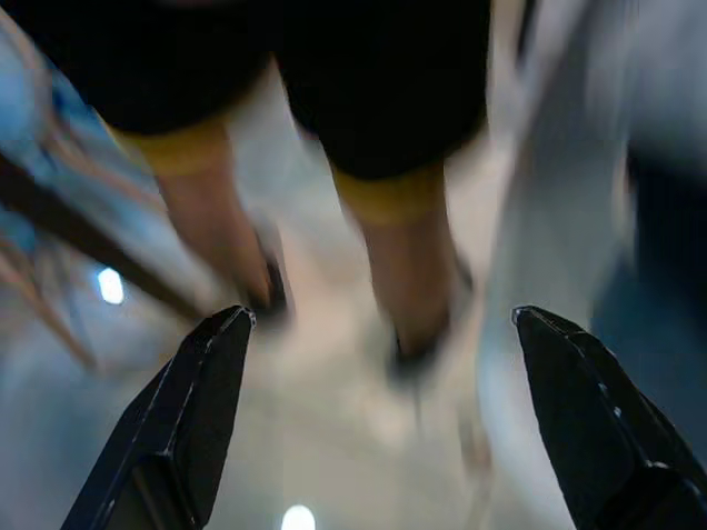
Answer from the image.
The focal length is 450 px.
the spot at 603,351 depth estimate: 8cm
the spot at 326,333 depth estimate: 85cm
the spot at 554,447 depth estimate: 9cm
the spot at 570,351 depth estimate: 9cm
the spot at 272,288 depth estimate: 76cm
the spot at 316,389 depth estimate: 82cm
